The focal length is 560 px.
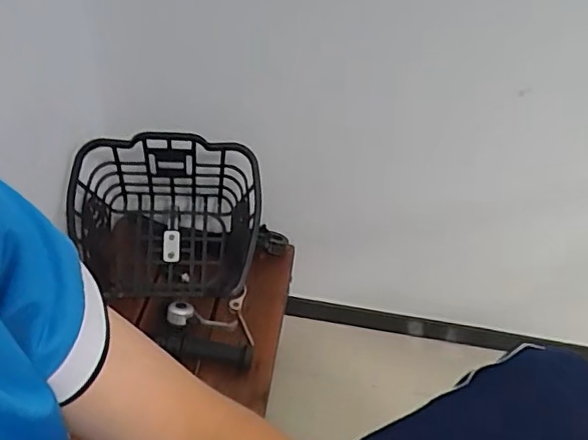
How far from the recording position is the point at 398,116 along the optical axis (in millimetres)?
532

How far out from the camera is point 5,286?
0.852 ft

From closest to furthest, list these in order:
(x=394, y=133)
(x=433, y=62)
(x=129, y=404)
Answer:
(x=129, y=404), (x=433, y=62), (x=394, y=133)

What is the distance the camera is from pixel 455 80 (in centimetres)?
44.0

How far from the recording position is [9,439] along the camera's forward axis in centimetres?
25.6

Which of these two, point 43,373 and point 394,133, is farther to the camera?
point 394,133

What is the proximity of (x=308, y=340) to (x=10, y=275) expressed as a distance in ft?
2.65

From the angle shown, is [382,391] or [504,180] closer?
[504,180]

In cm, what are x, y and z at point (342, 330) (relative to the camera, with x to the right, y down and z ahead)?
(8.9, 20.5, 104.5)

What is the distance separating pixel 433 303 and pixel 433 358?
0.11 m

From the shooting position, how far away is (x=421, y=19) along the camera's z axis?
1.043 ft

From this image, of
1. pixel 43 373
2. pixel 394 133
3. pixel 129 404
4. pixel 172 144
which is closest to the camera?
pixel 43 373

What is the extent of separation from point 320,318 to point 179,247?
12.91 inches

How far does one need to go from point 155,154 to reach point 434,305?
55.6cm

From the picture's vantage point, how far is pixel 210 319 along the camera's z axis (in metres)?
0.78

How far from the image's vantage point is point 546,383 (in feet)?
1.42

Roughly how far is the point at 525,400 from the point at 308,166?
385mm

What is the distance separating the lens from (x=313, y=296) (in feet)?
3.34

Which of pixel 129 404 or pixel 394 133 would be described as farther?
pixel 394 133

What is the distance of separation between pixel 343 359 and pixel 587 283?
1.455ft

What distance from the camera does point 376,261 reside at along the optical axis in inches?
35.75

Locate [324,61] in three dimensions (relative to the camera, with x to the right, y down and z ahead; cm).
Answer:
(2.5, -13.0, 46.4)

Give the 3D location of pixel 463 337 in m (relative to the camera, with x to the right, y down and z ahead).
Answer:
(0.308, 0.214, 1.027)
